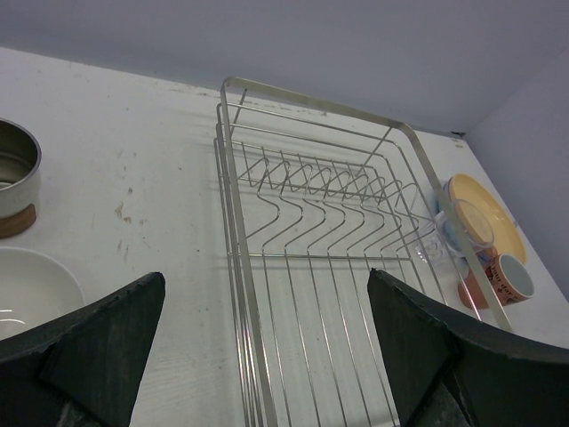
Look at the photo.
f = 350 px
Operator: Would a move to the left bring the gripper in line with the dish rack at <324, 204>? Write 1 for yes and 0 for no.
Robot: 0
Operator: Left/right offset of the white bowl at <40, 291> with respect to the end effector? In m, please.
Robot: Left: 0.205 m
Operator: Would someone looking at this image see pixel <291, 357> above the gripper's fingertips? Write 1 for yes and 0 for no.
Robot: 0
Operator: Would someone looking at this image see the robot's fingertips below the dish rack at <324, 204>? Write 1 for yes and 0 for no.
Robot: 1
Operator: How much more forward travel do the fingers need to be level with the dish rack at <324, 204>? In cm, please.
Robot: 27.6 cm
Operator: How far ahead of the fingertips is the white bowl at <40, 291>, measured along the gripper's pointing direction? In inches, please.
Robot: 2.7 in
